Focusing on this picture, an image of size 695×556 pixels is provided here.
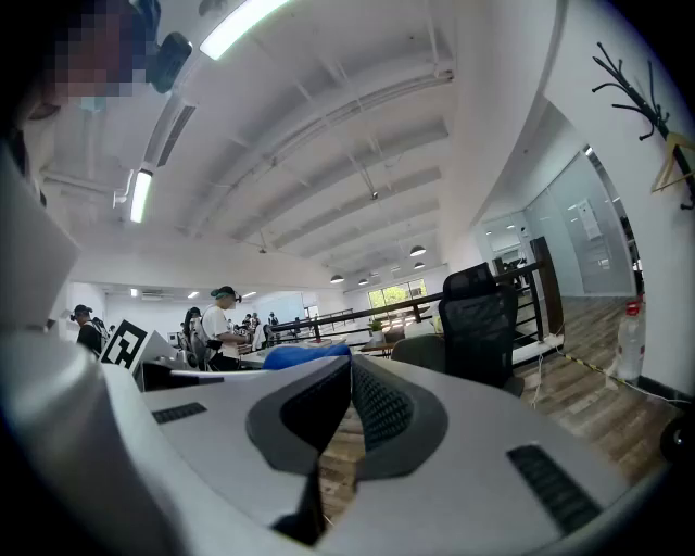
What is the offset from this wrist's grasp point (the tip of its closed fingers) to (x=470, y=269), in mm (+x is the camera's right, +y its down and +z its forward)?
(731, -98, 777)

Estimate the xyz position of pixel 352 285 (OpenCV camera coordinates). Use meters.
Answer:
(0.000, 0.300, 6.165)

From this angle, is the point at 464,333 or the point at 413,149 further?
the point at 413,149

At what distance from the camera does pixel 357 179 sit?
3.285 m

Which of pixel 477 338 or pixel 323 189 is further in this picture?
pixel 323 189

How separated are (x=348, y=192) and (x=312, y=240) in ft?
7.505

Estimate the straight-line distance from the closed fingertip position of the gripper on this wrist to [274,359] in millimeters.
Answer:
90

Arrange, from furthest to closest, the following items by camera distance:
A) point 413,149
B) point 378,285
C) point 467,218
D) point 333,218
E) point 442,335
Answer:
point 378,285
point 333,218
point 467,218
point 413,149
point 442,335

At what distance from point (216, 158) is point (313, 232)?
135.15 inches

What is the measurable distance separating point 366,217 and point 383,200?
2.793 ft

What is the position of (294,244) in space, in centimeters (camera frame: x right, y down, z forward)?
(-197.1, -110.5, 541.3)

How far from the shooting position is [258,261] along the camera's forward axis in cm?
473.4

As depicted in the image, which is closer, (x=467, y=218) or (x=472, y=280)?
(x=472, y=280)

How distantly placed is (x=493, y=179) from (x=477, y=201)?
75.3 centimetres

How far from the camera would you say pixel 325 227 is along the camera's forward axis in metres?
4.870

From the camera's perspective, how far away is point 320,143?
87.41 inches

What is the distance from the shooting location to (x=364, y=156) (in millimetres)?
2658

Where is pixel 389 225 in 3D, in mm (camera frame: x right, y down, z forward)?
(1181, -1661, 5083)

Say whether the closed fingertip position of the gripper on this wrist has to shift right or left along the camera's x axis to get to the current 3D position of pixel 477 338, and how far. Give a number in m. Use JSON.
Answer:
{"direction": "right", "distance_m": 0.734}

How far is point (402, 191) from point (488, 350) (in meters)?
3.970

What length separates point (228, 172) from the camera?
1.919m

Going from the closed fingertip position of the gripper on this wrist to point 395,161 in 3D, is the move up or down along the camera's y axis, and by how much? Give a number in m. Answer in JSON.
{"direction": "up", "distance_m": 2.346}

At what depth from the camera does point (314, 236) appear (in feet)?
17.038

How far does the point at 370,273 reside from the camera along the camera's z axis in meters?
6.049

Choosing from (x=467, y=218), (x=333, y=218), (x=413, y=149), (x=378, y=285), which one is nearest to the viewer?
(x=413, y=149)

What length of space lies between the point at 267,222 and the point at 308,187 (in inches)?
53.19

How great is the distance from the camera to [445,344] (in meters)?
0.972
